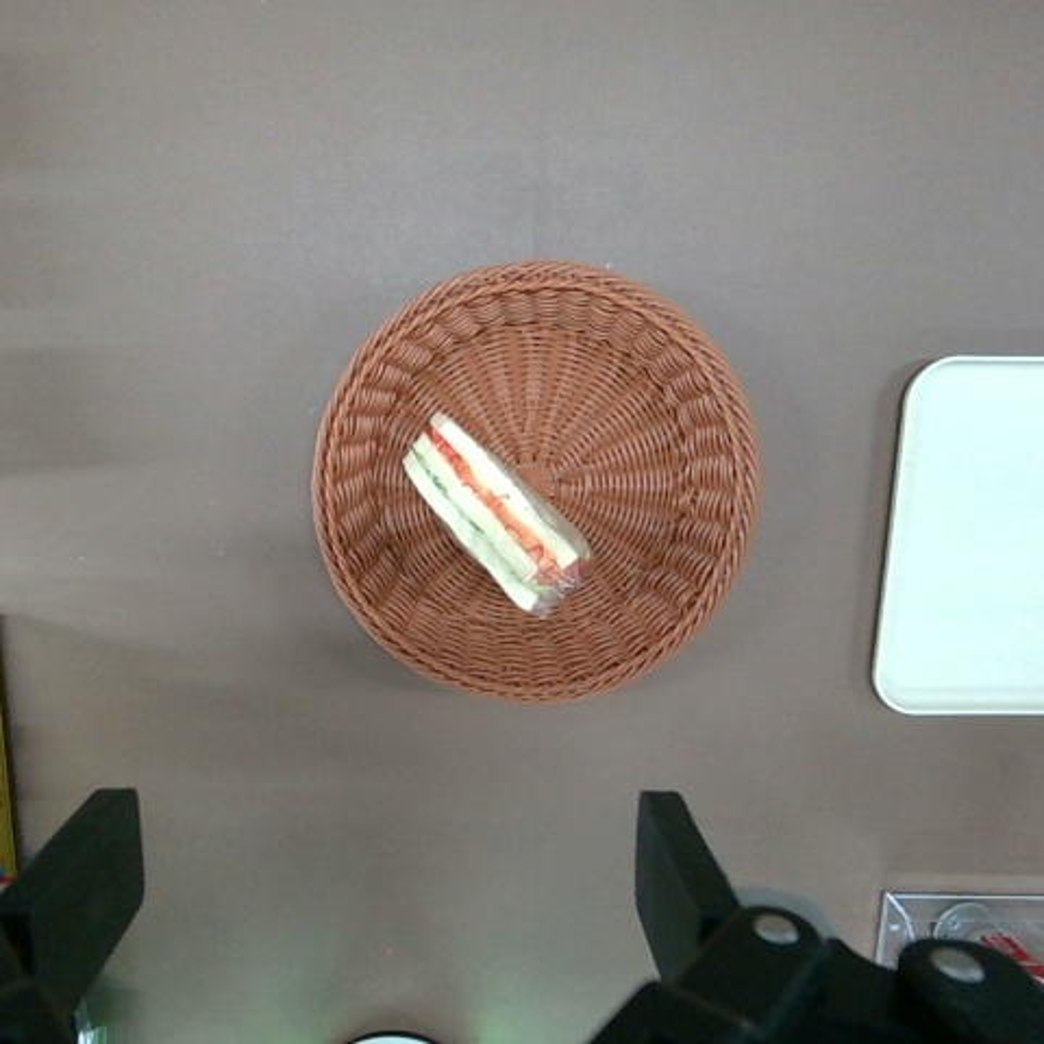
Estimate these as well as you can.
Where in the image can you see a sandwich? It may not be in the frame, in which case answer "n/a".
496,518
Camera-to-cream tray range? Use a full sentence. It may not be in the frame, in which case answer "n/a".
The camera sees the cream tray at a depth of 612mm.
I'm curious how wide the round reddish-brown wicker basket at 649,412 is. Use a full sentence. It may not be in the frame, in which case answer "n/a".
Side to side, the width of the round reddish-brown wicker basket at 649,412 is about 292mm.
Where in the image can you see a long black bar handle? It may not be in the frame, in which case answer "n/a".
n/a
